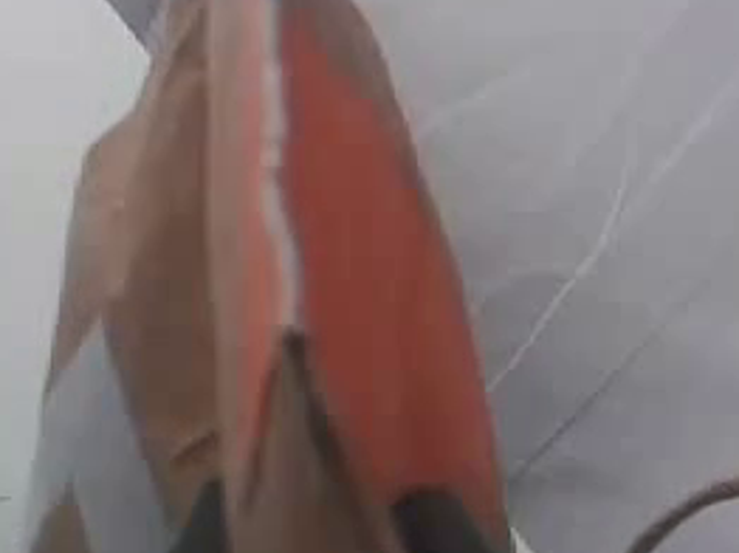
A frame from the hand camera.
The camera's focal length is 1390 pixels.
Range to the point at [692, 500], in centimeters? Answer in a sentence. The camera sees the point at [692, 500] at a depth of 74.6 cm.
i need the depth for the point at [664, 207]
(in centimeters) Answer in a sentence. The distance from the camera to the point at [664, 207] is 73.6 cm.
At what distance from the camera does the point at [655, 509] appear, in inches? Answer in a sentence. The point at [655, 509] has a depth from the camera of 30.3 in.
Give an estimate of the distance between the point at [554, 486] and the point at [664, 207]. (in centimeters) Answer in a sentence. The vector from the point at [554, 486] to the point at [664, 207] has a length of 18.5 cm.
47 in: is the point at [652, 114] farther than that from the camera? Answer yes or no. No.
